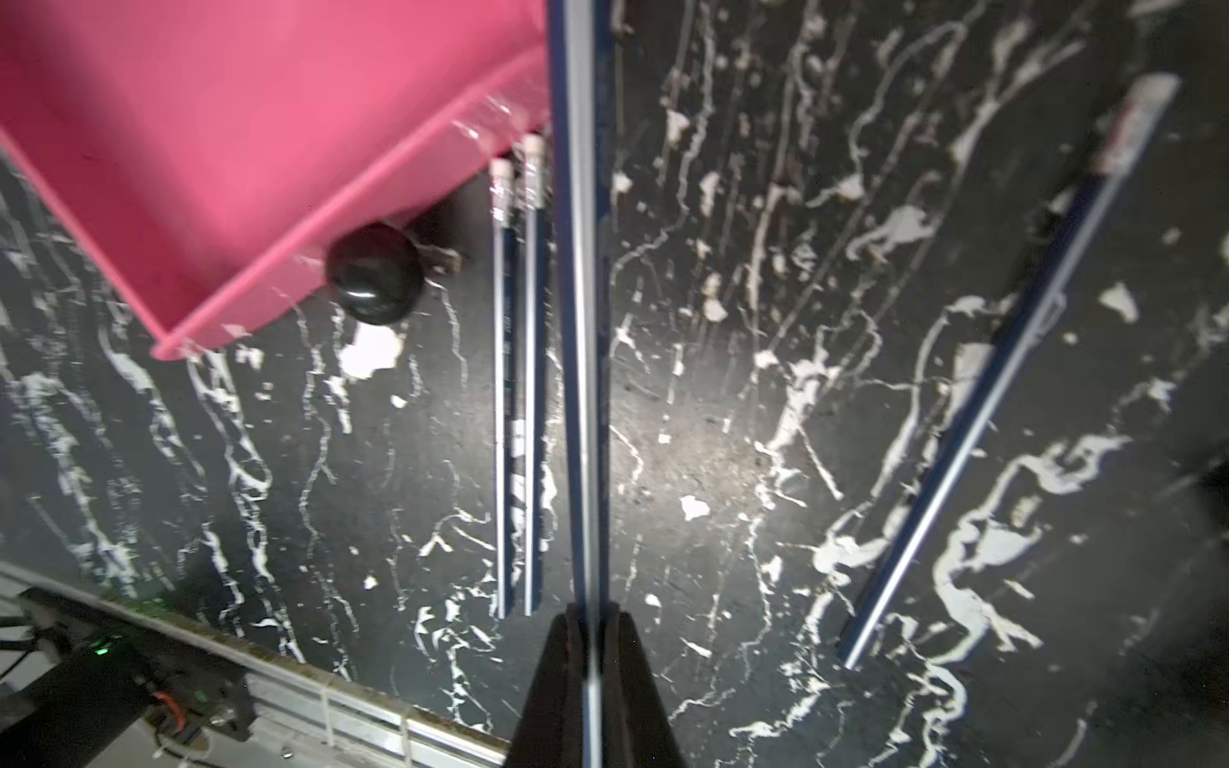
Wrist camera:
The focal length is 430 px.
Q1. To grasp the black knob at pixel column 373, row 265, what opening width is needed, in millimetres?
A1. roughly 28mm

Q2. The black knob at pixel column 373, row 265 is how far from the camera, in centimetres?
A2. roughly 13.1cm

